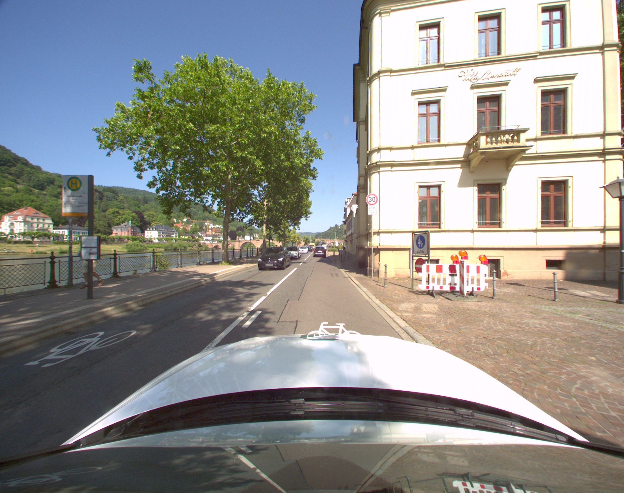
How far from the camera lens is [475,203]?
11128 millimetres

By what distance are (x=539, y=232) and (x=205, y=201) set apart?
21112 mm

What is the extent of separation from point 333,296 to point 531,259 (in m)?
10.0

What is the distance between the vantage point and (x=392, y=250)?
11674 millimetres

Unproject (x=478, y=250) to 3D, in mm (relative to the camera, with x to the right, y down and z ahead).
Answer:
(7724, 278, 11109)

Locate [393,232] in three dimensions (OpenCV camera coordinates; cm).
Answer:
(390, -62, 1173)

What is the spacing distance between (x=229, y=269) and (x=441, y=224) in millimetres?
12148

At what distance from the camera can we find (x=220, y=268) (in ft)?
51.0

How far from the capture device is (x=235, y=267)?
16054 millimetres

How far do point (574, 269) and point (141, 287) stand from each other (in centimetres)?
1806

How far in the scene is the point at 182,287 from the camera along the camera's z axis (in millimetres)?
8508

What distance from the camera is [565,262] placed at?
1056 centimetres

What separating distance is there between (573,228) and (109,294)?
18.5 metres

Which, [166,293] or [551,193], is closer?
[166,293]

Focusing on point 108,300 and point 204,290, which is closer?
point 108,300

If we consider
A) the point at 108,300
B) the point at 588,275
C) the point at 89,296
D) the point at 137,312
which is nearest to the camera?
the point at 137,312

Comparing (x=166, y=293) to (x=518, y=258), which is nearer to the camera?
(x=166, y=293)

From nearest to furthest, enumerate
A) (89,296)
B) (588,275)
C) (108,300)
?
(108,300) → (89,296) → (588,275)

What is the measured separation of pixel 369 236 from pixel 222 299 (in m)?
8.01

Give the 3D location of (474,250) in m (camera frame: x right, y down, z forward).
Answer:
(7.52, 0.24, 11.10)

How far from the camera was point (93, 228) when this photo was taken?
660 centimetres

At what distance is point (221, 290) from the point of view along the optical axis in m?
8.58

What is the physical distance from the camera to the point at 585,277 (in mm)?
10374
